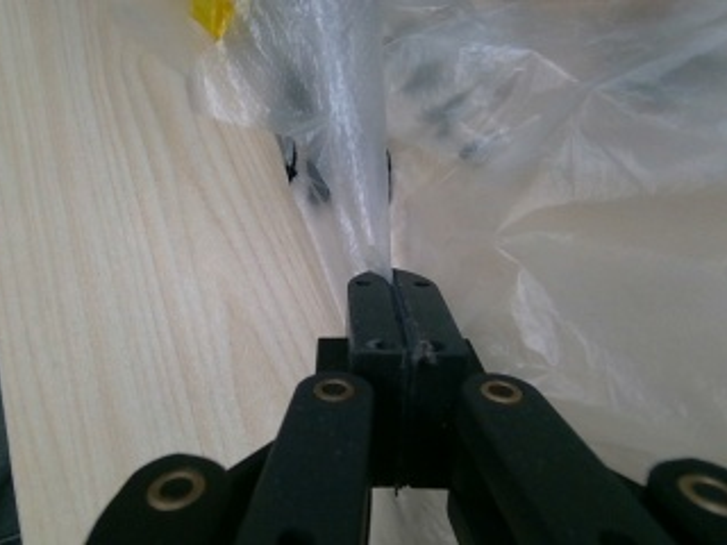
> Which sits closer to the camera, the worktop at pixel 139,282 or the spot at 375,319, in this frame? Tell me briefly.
Should be the spot at 375,319.
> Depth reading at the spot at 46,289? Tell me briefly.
Somewhere near 5.4 inches.
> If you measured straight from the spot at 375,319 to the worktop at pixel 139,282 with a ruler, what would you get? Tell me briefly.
Just about 3.2 inches.
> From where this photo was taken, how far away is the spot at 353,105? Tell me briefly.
It's about 4.6 inches away.
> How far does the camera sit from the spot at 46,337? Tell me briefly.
Around 5.2 inches.
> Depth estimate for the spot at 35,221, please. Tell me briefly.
Somewhere near 5.8 inches.
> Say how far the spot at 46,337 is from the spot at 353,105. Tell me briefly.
Best guess: 4.1 inches.
